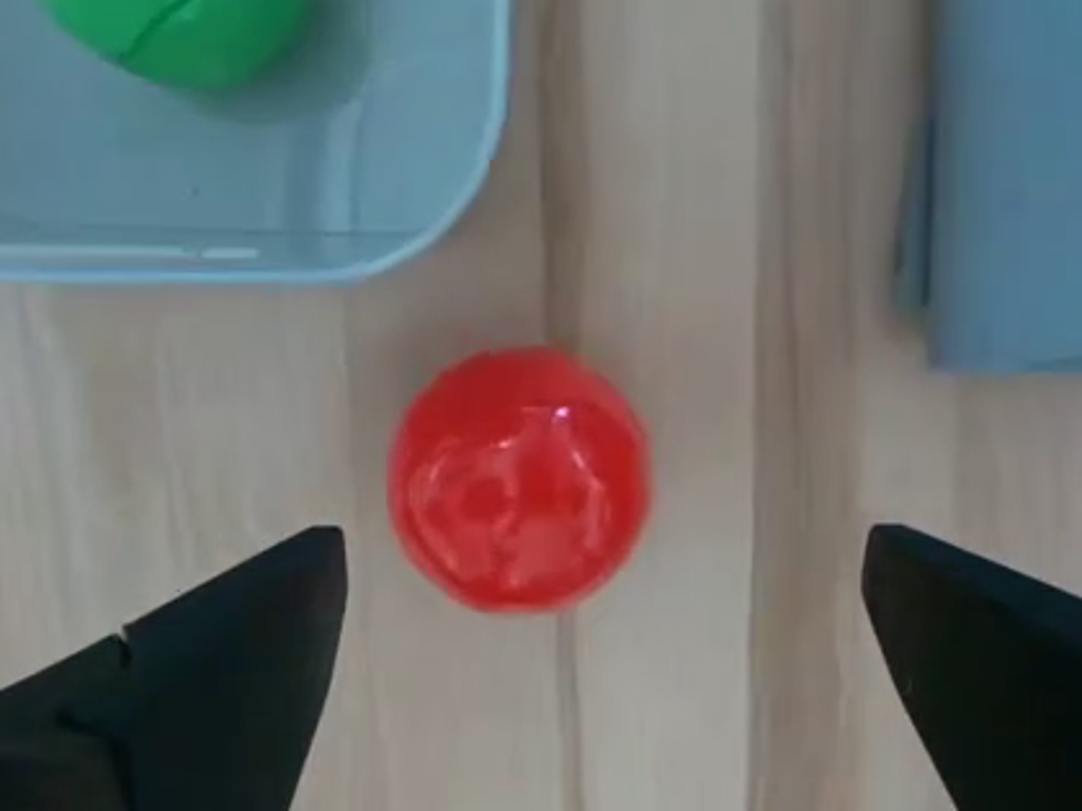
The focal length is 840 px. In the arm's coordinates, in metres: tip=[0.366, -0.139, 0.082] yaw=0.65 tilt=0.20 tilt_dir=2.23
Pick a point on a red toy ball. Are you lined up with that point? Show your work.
Red toy ball: at (521, 451)
Where the gripper would land: (593, 489)
Offset right in the image: about -0.013 m
Offset up in the image: about 0.006 m
Image right, in the arm's axes = (cos(yaw), sin(yaw)) = (cos(0.65), sin(0.65)) = (0.796, 0.605)
Image up, in the arm's axes = (-sin(yaw), cos(yaw)) = (-0.605, 0.796)
Move = offset right * image right + offset up * image up = -0.013 * (0.796, 0.605) + 0.006 * (-0.605, 0.796) = (-0.014, -0.003) m
Target = tip + move = (0.366, -0.139) + (-0.014, -0.003) = (0.352, -0.142) m
Distance to move = sqrt((-0.014)^2 + (-0.003)^2) = 0.014 m
Lined up (within 0.02 m)? 0.014 < 0.02, so yes
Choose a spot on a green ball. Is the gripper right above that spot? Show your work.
Green ball: at (189, 16)
Where the gripper would land: (593, 489)
Offset right in the image: about -0.069 m
Offset up in the image: about 0.083 m
Image right, in the arm's axes = (cos(yaw), sin(yaw)) = (cos(0.65), sin(0.65)) = (0.796, 0.605)
Image up, in the arm's axes = (-sin(yaw), cos(yaw)) = (-0.605, 0.796)
Move = offset right * image right + offset up * image up = -0.069 * (0.796, 0.605) + 0.083 * (-0.605, 0.796) = (-0.105, 0.024) m
Target = tip + move = (0.366, -0.139) + (-0.105, 0.024) = (0.261, -0.115) m
Distance to move = sqrt((-0.105)^2 + 0.024^2) = 0.108 m
Lined up (within 0.02 m)? 0.108 >= 0.02, so no
